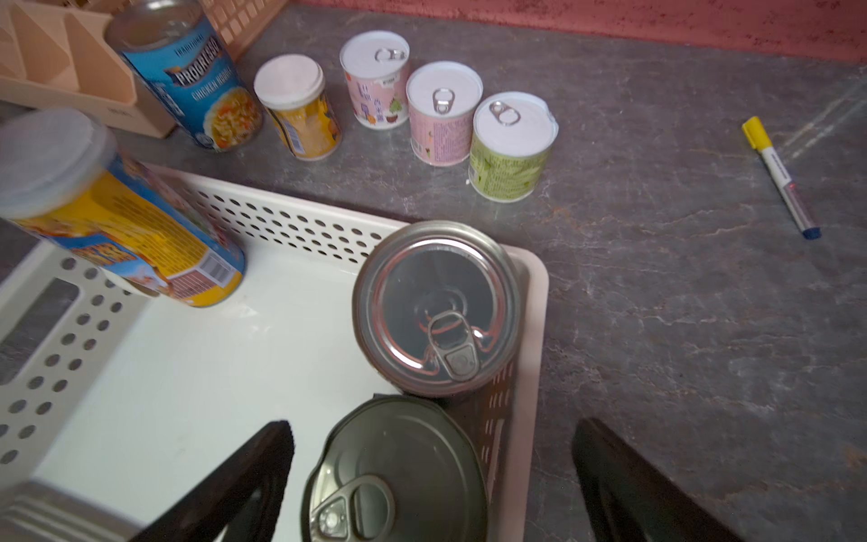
Compared with the jaws, the yellow can at (290,80) is off to the left.
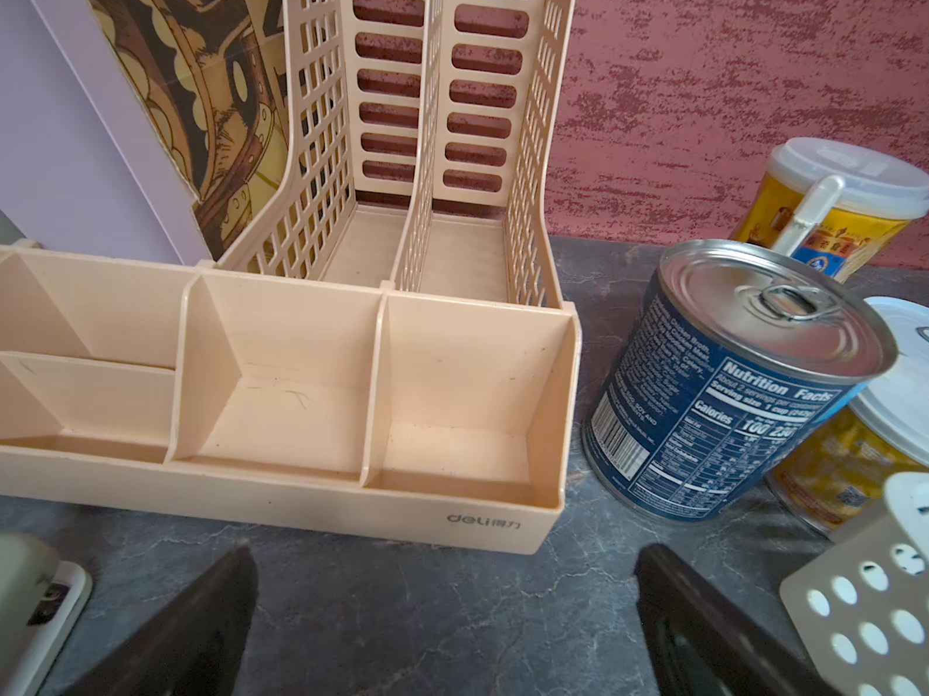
Compared with the jaws, the blue-labelled can at (756,348) is off to the right.
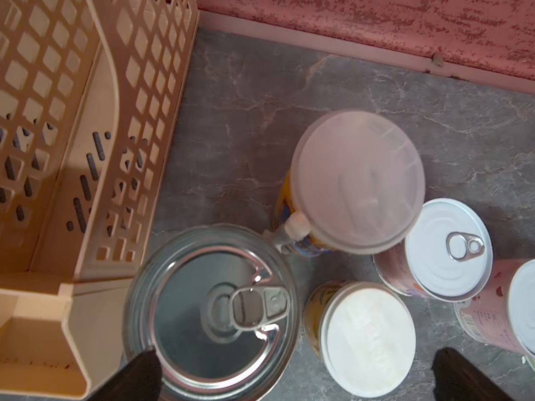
Compared with the jaws, the beige file organizer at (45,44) is off to the left.
